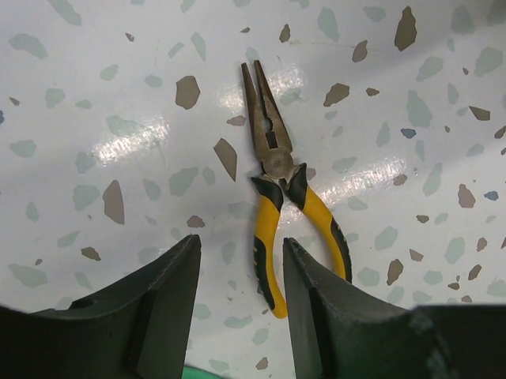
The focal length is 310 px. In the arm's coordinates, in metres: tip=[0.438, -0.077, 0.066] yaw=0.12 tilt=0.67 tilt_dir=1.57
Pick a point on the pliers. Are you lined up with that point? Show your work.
Pliers: pixel (273, 148)
Going straight down, the gripper lands at: (236, 215)
Gap right in the picture ≈ 0.022 m
Gap up in the picture ≈ 0.044 m
Picture right, in the arm's axes = (cos(yaw), sin(yaw)) = (cos(0.12), sin(0.12)) = (0.993, 0.120)
Picture up, in the arm's axes = (-sin(yaw), cos(yaw)) = (-0.120, 0.993)
Move = gap right × picture right + gap up × picture up = 0.022 × (0.993, 0.120) + 0.044 × (-0.120, 0.993) = (0.017, 0.046) m
New position = tip + move = (0.438, -0.077) + (0.017, 0.046) = (0.455, -0.031) m
Distance to move = √(0.017² + 0.046²) = 0.049 m
Lined up (within 0.02 m)? 0.049 ≥ 0.02, so no
